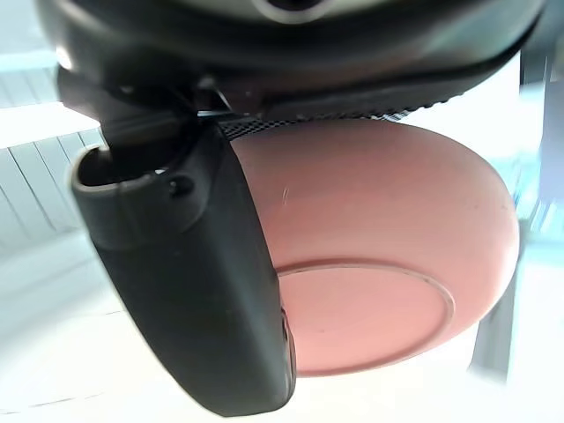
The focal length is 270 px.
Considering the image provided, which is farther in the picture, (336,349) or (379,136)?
(336,349)

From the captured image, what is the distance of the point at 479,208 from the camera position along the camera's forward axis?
0.10 m

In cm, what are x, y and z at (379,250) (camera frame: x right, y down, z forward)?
(3.4, 1.3, 9.9)

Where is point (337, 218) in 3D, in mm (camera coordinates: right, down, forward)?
(17, 1, 92)

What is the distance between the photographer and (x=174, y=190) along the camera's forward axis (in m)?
0.05

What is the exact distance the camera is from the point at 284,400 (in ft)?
0.28

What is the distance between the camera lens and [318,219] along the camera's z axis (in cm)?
9.2

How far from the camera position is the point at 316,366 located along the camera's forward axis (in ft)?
0.50

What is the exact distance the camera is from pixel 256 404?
82mm

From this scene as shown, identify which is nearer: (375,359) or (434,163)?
(434,163)

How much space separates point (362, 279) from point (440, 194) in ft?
0.14

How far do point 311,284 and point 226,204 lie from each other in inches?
2.41

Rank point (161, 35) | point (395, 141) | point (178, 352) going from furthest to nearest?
point (395, 141), point (178, 352), point (161, 35)

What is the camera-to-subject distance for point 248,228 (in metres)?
0.07

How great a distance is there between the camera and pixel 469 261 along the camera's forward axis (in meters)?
0.11

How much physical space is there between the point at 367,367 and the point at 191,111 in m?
0.17

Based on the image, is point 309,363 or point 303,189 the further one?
point 309,363

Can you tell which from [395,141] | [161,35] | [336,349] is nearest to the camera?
[161,35]

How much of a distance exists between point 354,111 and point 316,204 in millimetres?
36

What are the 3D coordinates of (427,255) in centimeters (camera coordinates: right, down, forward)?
(5.4, 1.5, 10.3)

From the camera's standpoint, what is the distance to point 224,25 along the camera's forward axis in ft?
0.13
